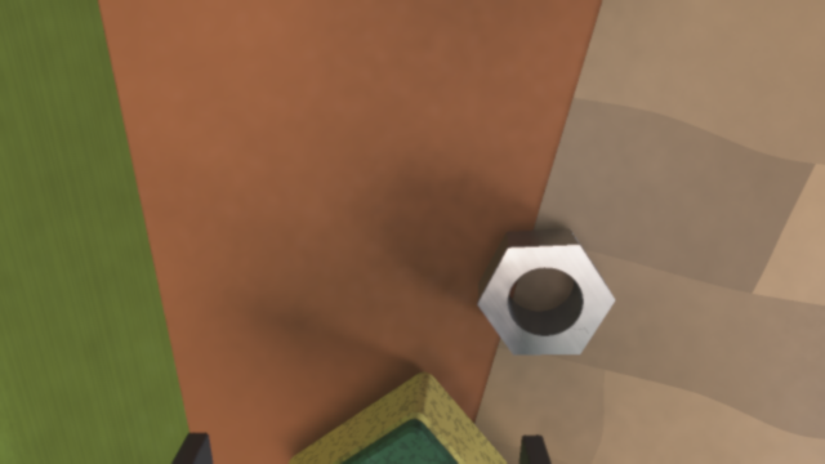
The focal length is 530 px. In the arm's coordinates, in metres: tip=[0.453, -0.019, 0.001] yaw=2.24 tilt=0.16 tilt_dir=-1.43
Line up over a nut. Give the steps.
Nut: pixel (549, 324)
Going straight down, the gripper lands at: (399, 355)
Error right in the image ≈ 0.046 m
Error up in the image ≈ 0.020 m
Image right, in the arm's axes = (cos(yaw), sin(yaw)) = (cos(2.24), sin(2.24)) = (-0.620, 0.784)
Image up, in the arm's axes = (-sin(yaw), cos(yaw)) = (-0.784, -0.620)
Move = error right · image right + error up · image up = 0.046 · (-0.620, 0.784) + 0.020 · (-0.784, -0.620) = (-0.044, 0.024) m
Goal = tip + move = (0.453, -0.019) + (-0.044, 0.024) = (0.409, 0.005) m
Length of the move = √((-0.044)² + 0.024²) = 0.050 m
Lined up before the move (within 0.02 m)? 0.050 ≥ 0.02, so no
